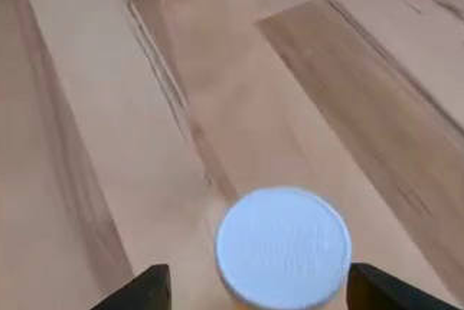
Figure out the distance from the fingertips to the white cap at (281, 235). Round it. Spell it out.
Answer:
two centimetres
